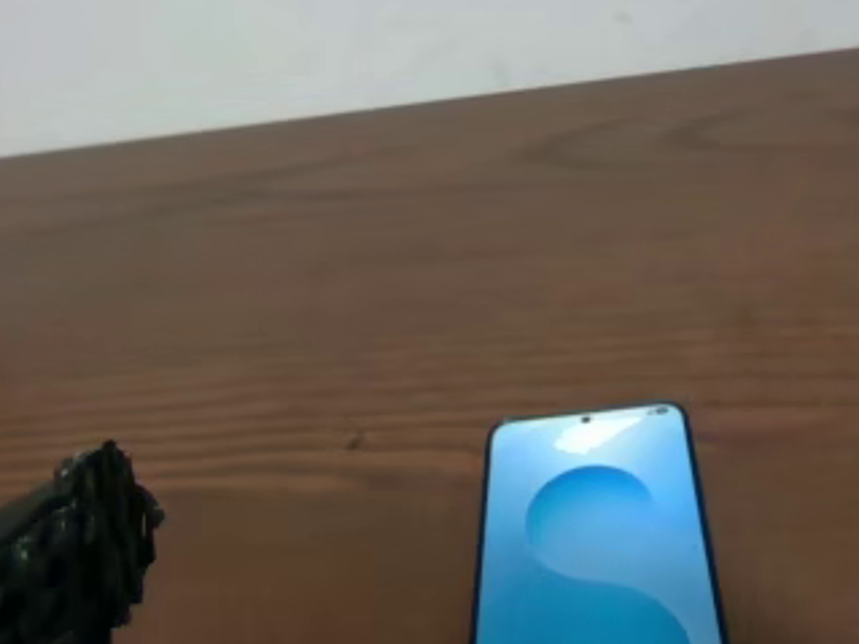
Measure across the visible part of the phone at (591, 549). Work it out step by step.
Real span ≈ 7.4 cm
Edges: (480, 549), (709, 549)
Apparent span = 709 − 480 = 229 px
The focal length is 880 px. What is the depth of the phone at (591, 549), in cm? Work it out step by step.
Distance from the camera = focal length × real span / apparent span = 880 × 7.4 / 229 = 28.4 cm
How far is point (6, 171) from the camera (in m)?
0.62
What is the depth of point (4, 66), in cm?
60.9
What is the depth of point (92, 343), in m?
0.43
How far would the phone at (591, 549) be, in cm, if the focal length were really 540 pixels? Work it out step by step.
Distance from the camera = focal length × real span / apparent span = 540 × 7.4 / 229 = 17.4 cm
